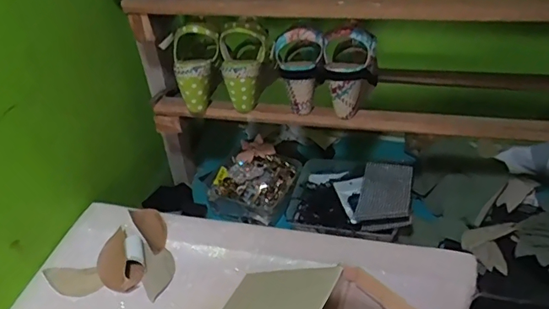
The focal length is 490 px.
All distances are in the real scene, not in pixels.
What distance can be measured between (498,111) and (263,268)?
619mm

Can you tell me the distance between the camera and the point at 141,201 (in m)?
1.05

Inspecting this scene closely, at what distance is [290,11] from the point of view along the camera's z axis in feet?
2.38

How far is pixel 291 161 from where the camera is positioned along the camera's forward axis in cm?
103.3

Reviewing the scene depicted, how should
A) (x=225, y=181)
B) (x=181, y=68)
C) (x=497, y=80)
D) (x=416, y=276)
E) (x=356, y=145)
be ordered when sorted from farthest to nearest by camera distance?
1. (x=356, y=145)
2. (x=225, y=181)
3. (x=497, y=80)
4. (x=181, y=68)
5. (x=416, y=276)

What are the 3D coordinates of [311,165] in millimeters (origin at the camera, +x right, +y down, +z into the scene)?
(77, 22, 1024)

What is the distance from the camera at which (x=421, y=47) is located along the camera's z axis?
1064 millimetres

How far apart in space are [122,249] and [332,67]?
0.42 m

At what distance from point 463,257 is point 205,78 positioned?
487mm

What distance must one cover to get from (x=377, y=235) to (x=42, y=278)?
540mm

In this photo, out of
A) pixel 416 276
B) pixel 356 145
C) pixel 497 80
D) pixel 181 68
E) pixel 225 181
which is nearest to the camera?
pixel 416 276

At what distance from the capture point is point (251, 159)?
1.04 meters

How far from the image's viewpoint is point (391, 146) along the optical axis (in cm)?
114.5

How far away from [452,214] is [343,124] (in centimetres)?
33.8

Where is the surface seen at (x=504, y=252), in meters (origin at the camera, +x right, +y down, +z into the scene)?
(0.403, 0.171, 0.857)

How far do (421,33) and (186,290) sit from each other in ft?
2.19

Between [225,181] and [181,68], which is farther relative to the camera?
[225,181]

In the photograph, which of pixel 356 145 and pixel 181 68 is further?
pixel 356 145

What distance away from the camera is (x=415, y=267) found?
690mm

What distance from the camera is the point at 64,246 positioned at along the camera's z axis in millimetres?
782

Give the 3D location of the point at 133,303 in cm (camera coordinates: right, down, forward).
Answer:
(-19.6, 20.7, 68.1)

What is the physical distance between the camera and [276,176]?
0.98 meters

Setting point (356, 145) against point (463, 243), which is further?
point (356, 145)
